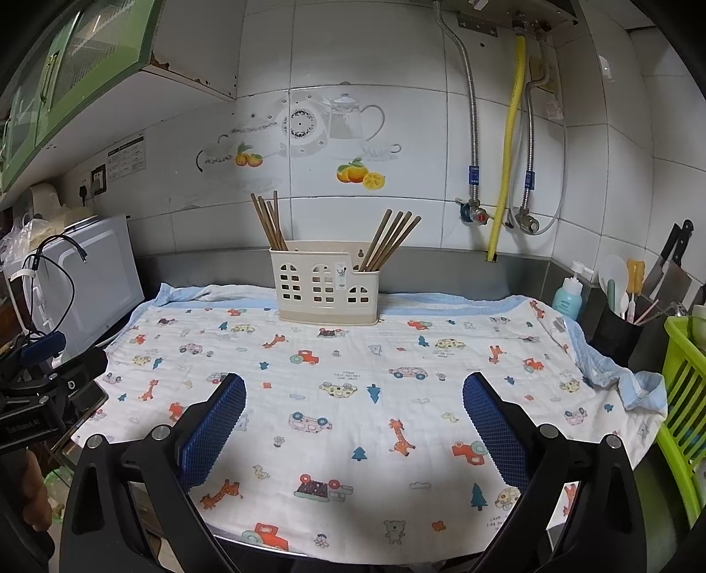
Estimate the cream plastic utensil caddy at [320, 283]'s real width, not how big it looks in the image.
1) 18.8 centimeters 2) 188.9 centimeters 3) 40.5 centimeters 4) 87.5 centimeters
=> 1
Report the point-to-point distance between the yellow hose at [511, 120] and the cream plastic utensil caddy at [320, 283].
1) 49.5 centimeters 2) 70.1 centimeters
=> 1
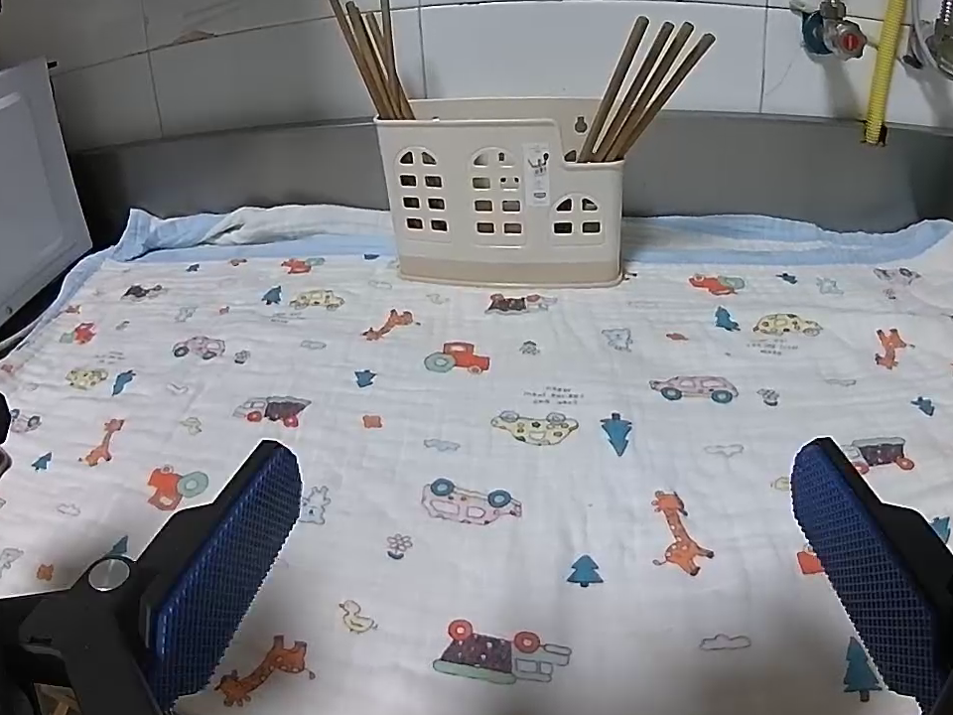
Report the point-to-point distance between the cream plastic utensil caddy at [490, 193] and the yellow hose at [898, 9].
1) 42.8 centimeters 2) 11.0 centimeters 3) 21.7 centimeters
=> 1
